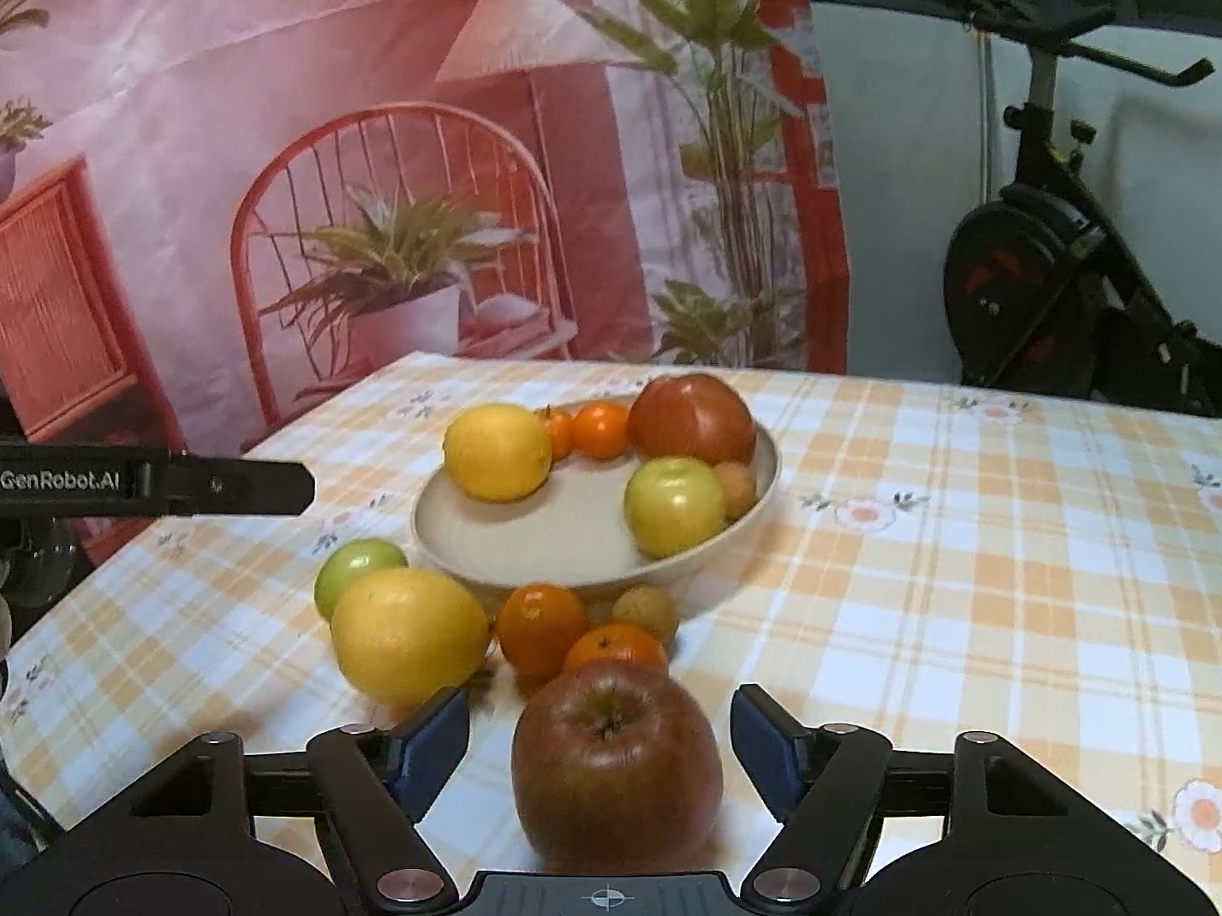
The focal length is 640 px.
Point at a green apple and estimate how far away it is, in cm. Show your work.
Position in the image: (674, 496)
Endpoints: (628, 524), (719, 481)
Apparent size = √((719 − 628)² + (524 − 481)²) = 101 px
Real size ≈ 4.4 cm
Depth = focal length × real size / apparent size = 640 × 4.4 / 101 = 27.9 cm
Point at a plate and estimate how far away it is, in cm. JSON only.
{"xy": [565, 534], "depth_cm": 33.0}
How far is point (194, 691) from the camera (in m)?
0.284
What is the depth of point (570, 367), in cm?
56.0
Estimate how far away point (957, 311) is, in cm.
123.1
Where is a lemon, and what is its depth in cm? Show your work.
Position in the image: (498, 449)
Endpoints: (444, 452), (551, 452)
Apparent size = 551 − 444 = 107 px
Real size ≈ 6.2 cm
Depth = focal length × real size / apparent size = 640 × 6.2 / 107 = 37.1 cm
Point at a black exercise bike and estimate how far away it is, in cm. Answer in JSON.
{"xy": [1050, 303], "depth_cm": 93.0}
